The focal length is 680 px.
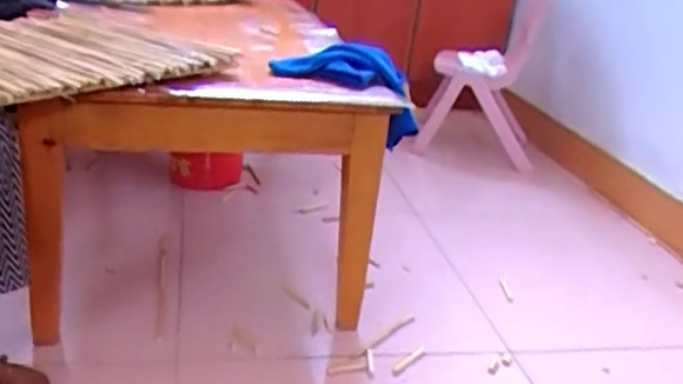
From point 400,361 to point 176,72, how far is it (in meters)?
0.585

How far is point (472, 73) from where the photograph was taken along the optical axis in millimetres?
2019

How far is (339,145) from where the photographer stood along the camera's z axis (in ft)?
3.561

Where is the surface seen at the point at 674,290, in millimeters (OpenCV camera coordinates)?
(770, 228, 1575)

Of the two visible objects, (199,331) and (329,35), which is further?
(329,35)

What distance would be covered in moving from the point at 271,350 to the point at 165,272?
25.0cm

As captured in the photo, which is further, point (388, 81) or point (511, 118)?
point (511, 118)

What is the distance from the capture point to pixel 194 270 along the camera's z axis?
1.203m

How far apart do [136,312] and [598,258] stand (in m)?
1.196

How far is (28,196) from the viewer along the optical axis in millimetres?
1012

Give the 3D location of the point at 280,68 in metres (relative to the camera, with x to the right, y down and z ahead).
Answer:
(-0.101, -0.205, 1.131)

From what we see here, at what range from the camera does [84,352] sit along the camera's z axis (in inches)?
42.94

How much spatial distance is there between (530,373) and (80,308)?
0.785 metres

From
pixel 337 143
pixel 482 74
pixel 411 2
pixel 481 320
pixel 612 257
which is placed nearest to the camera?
pixel 337 143

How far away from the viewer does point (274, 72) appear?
1142 millimetres

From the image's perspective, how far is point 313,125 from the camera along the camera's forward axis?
102.8cm

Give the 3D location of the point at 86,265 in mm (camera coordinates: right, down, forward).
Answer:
(-493, 142, 1315)

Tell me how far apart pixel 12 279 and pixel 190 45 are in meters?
0.432

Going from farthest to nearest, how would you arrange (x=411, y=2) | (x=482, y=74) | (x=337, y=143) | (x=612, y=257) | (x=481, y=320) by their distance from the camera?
(x=411, y=2), (x=482, y=74), (x=612, y=257), (x=481, y=320), (x=337, y=143)

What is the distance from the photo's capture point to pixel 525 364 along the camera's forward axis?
1164 mm

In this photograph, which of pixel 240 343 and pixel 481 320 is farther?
pixel 481 320

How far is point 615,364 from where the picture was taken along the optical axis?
122.6cm

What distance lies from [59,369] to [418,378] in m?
0.569
